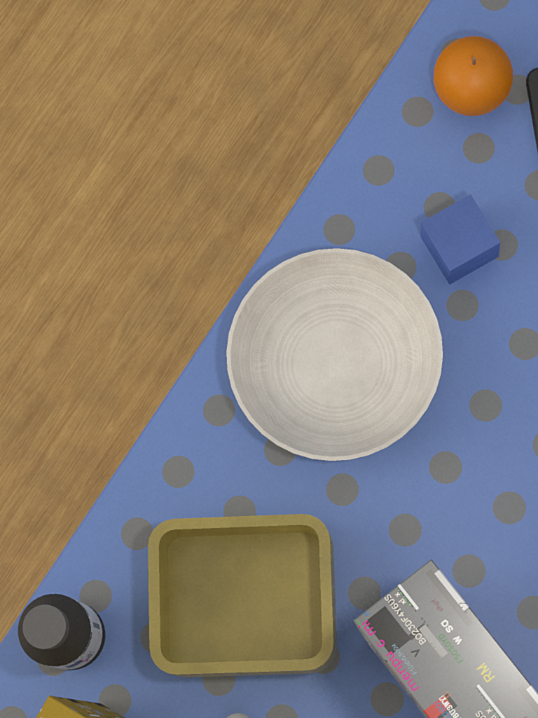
The cube near (459,239) and the bin near (242,596): distance, in m? No need to be exact.
Looks like 0.3 m.
What's the depth of the bin near (242,596) in this frame, in m? No need to be exact.
Roughly 1.4 m from the viewpoint.
how far is it the bowl near (334,354) to point (30,578)
Report lengths in m. No need to be exact.
~1.0 m
the cube near (459,239) further than 0.8 m from cam
(yes/no)
Yes
Depth of the bottle near (61,632) from the viewer, in m? No need to be exact.
Its depth is about 1.3 m.
What's the range from the camera to the bowl near (334,354), in m? No need to be exact.
Somewhere near 1.5 m.
what is distance of point (270,657) to the camera
Report lengths in m. No need to be exact.
That's 1.4 m.
